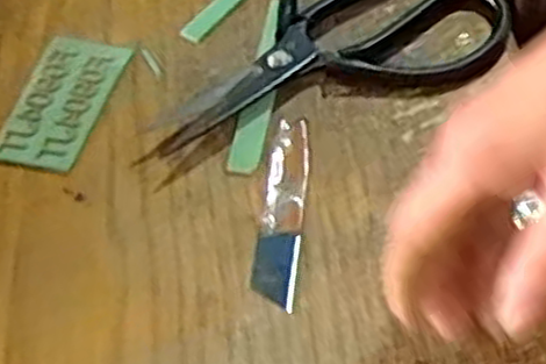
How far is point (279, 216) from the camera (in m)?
0.361
